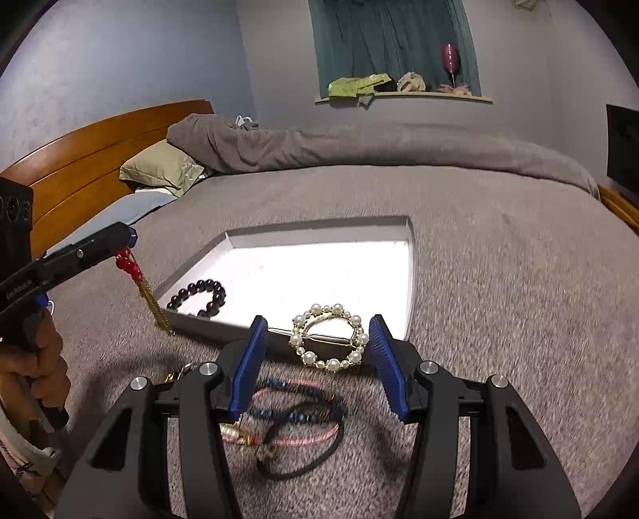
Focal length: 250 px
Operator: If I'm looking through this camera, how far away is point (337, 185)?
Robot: About 60.0 centimetres.
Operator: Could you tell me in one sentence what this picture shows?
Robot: A gripper with blue-tipped jaws is over a grey-covered bed, where beaded bracelets and a ring of pearl-like beads lie in and around a shallow white-lined box, with another gripper held in a hand at the left.
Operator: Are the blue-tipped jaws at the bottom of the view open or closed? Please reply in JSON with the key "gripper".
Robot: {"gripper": "open"}
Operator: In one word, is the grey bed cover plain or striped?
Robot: Plain
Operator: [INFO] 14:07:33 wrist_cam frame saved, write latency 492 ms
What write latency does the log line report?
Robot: 492 ms
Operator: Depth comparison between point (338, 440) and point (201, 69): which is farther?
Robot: That's point (201, 69).
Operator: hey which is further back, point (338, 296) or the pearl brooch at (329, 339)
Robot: Point (338, 296) is further.
